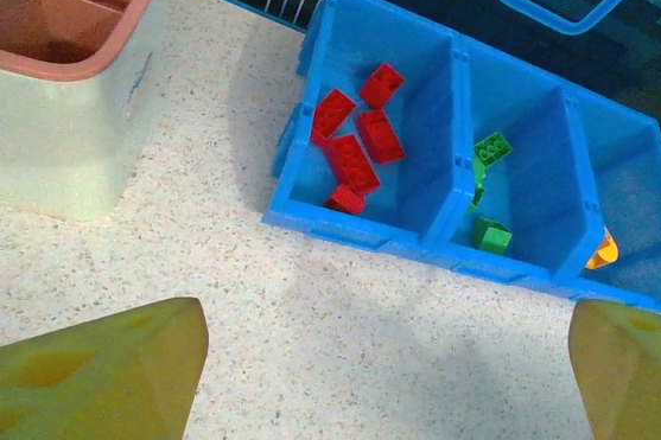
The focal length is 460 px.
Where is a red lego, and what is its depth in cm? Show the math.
Position in the image: (373, 125)
Endpoints: (366, 112), (391, 162)
Size in the image = sqrt((391 - 366)^2 + (162 - 112)^2) = 56 px
True size ≈ 6.3 cm
Distance from the camera = focal length * true size / size in the image = 460 * 6.3 / 56 = 51.8 cm
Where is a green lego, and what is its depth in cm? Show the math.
Position in the image: (491, 237)
Endpoints: (473, 230), (510, 242)
Size in the image = sqrt((510 - 473)^2 + (242 - 230)^2) = 39 px
True size ≈ 4.2 cm
Distance from the camera = focal length * true size / size in the image = 460 * 4.2 / 39 = 49.5 cm
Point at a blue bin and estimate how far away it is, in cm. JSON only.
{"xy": [586, 167], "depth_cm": 48.9}
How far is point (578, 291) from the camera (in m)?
0.482
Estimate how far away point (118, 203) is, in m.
0.385
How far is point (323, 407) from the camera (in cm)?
37.5
